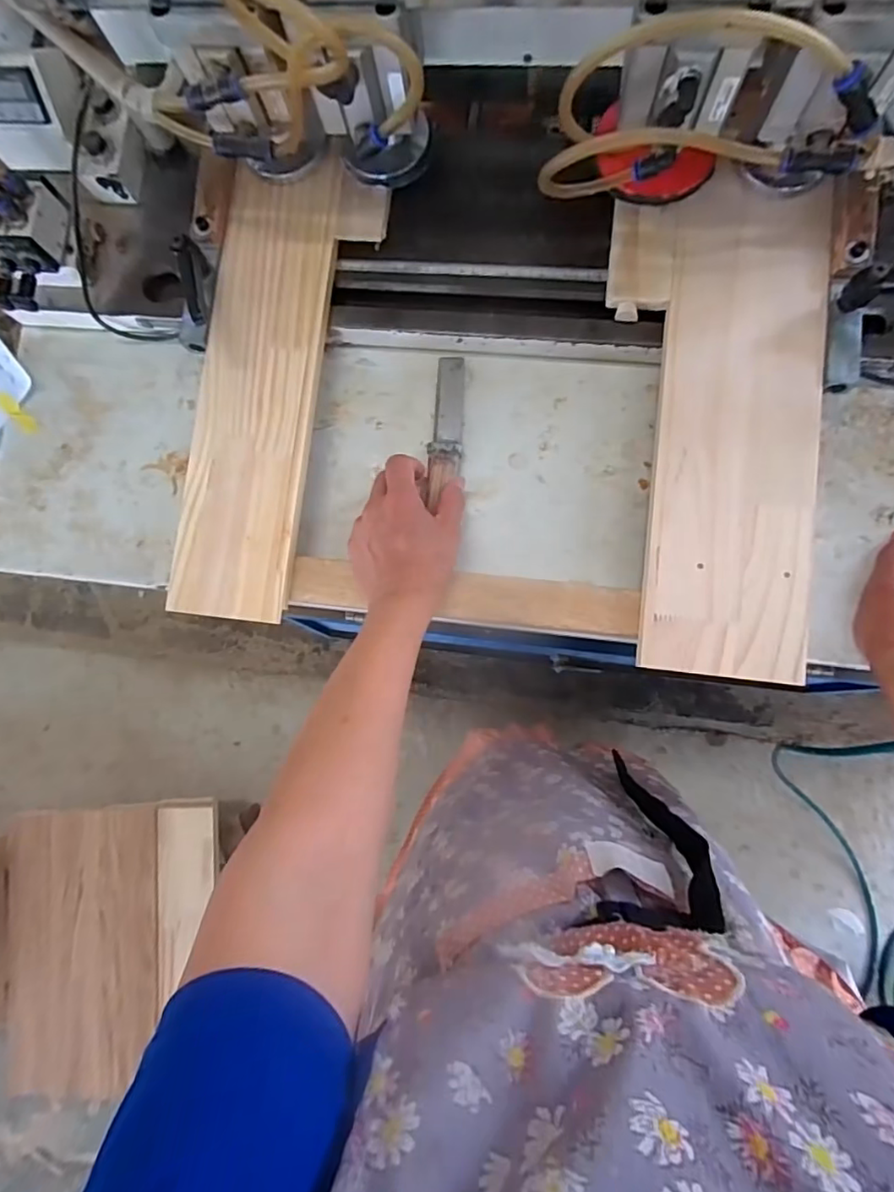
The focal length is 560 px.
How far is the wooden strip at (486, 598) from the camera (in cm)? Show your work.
Edge pixels: (291, 582), (639, 616)
Actual size ≈ 28.6 cm
Apparent size = √((639 − 291)² + (616 − 582)²) = 350 px
Distance from the camera = focal length × actual size / apparent size = 560 × 28.6 / 350 = 45.8 cm
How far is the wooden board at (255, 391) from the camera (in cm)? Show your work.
Edge pixels: (290, 185), (222, 617)
Actual size ≈ 37.6 cm
Apparent size = √((290 − 222)² + (617 − 185)²) = 437 px
Distance from the camera = focal length × actual size / apparent size = 560 × 37.6 / 437 = 48.2 cm
